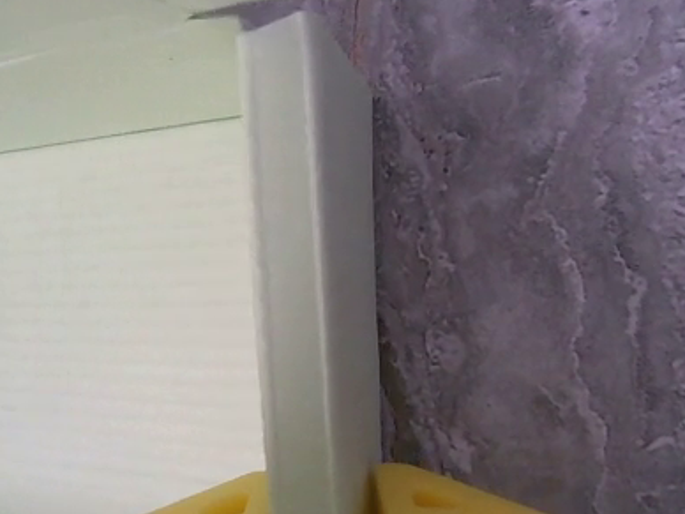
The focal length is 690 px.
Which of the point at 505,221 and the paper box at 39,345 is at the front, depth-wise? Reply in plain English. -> The point at 505,221 and the paper box at 39,345 differ in depth, and the closer of them is the point at 505,221.
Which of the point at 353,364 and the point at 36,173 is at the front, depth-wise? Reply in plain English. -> The point at 353,364 and the point at 36,173 differ in depth, and the closer of them is the point at 353,364.
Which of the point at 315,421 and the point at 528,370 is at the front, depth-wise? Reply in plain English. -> The point at 315,421 and the point at 528,370 differ in depth, and the closer of them is the point at 315,421.
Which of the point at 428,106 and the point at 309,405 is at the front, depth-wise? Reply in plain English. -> The point at 428,106 and the point at 309,405 differ in depth, and the closer of them is the point at 309,405.
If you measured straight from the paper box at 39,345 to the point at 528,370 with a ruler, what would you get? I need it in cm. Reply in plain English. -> The straight-line distance between the paper box at 39,345 and the point at 528,370 is 9.3 cm.
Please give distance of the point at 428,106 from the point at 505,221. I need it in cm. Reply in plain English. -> The vector from the point at 428,106 to the point at 505,221 has a length of 2.2 cm.
